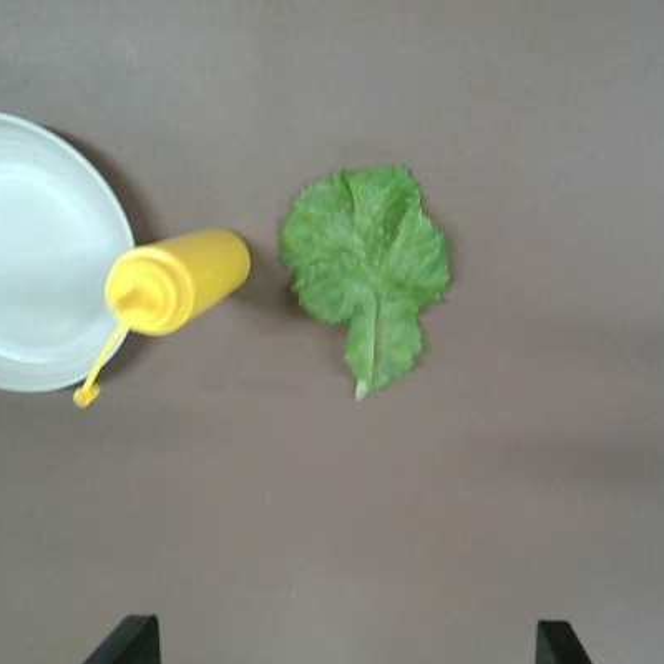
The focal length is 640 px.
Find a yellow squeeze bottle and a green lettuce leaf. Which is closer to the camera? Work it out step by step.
Yellow squeeze bottle: at (161, 283), depth ≈ 33.6 cm
Green lettuce leaf: at (364, 256), depth ≈ 45.7 cm
Depths: 33.6 < 45.7
Closer to the camera: yellow squeeze bottle
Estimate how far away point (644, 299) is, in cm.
47.4
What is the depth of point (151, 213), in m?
0.469
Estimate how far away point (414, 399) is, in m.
0.509
